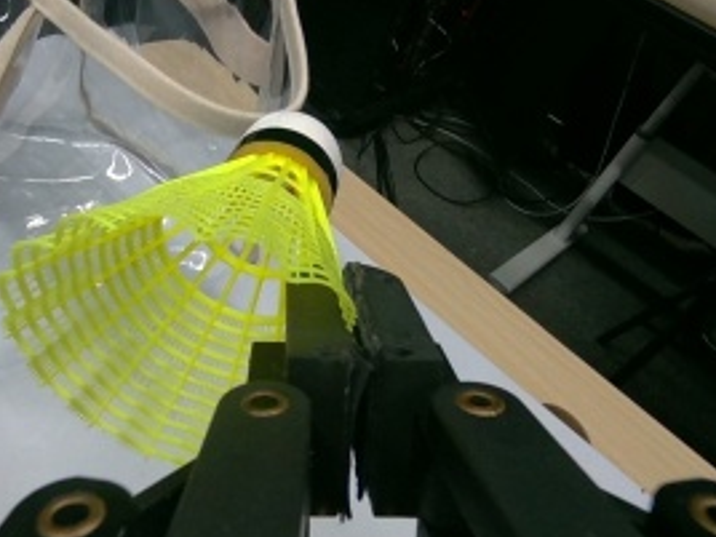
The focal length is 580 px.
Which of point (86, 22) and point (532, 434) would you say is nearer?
point (532, 434)

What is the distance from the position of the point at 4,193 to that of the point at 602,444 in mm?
460

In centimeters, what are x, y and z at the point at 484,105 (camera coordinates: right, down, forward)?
(40.1, -52.5, 193.7)

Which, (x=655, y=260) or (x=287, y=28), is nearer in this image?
(x=287, y=28)

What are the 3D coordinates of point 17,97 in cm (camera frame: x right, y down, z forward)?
(-27.3, -13.8, 43.7)

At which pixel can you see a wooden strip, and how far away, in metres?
(511, 345), 0.476 metres

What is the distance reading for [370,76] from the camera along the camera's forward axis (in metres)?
1.683

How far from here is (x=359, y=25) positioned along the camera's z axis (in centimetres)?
160.0

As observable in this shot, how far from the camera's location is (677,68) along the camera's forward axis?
5.017 feet

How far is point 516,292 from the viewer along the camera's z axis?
1.523m

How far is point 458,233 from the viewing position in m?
1.621

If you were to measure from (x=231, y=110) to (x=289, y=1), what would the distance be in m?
0.088

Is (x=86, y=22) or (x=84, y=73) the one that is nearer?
(x=86, y=22)

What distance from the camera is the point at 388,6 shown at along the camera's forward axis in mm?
1543

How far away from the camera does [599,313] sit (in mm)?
1568

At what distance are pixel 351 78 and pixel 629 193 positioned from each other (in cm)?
83.3

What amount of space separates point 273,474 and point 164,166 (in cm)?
42.9

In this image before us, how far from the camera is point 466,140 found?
1.978m
